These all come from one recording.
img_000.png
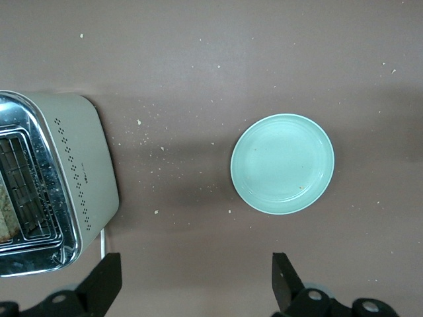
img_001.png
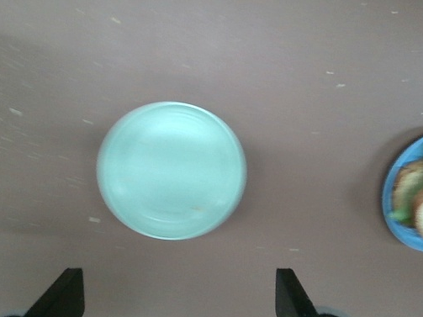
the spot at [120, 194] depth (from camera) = 466 mm
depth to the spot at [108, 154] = 446 mm
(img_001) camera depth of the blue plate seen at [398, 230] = 515 mm
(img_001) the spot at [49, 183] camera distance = 463 mm
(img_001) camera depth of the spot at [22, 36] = 414 mm
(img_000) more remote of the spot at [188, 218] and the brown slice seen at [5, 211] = The spot at [188, 218]
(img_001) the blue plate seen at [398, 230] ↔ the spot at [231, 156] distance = 290 mm
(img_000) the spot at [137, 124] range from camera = 486 mm
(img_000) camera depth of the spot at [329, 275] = 573 mm
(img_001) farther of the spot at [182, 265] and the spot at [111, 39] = The spot at [182, 265]
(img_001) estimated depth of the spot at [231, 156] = 466 mm
